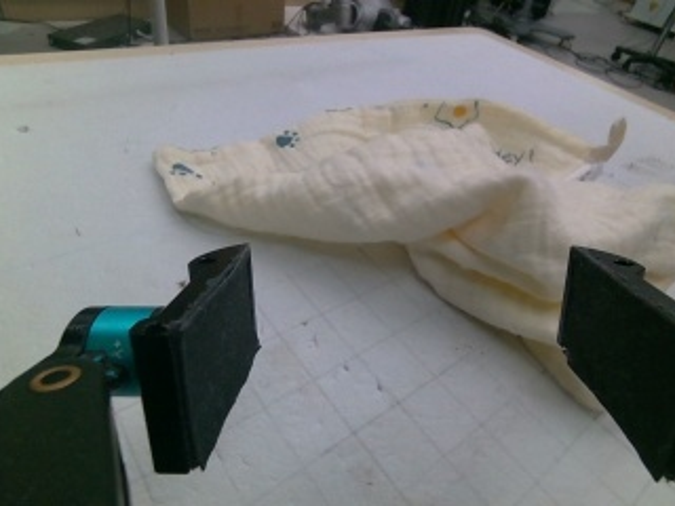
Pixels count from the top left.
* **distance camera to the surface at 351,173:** 20 centimetres
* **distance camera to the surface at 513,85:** 44 centimetres
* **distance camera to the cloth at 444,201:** 18 centimetres
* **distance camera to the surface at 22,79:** 31 centimetres
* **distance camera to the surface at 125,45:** 193 centimetres
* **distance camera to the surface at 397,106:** 31 centimetres
